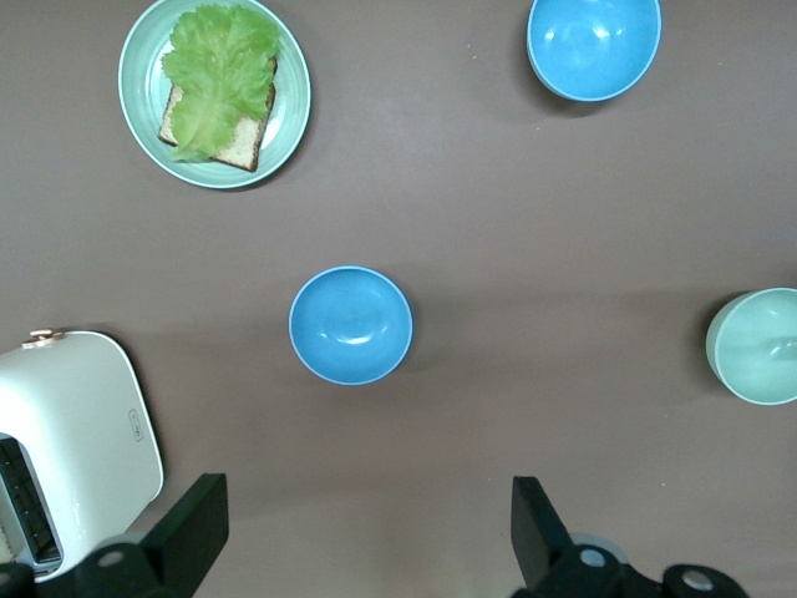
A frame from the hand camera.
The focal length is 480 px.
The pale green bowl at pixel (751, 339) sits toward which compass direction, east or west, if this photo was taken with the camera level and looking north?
east
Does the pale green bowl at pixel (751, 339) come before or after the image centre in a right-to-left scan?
before
